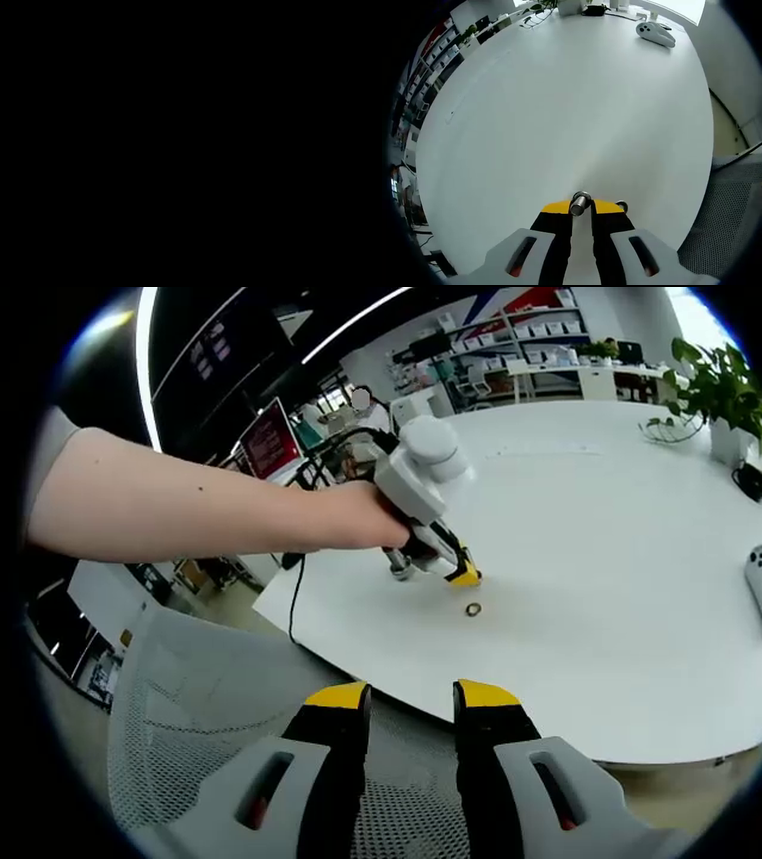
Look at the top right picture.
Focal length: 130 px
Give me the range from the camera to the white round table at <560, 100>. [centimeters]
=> roughly 17.9 centimeters
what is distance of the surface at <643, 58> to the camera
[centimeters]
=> roughly 20.8 centimeters
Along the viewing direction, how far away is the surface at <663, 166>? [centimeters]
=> roughly 13.6 centimeters
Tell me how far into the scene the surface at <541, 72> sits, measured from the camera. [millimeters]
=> roughly 206 millimeters
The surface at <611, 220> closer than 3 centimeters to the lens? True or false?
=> false
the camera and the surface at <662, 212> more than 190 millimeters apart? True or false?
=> false
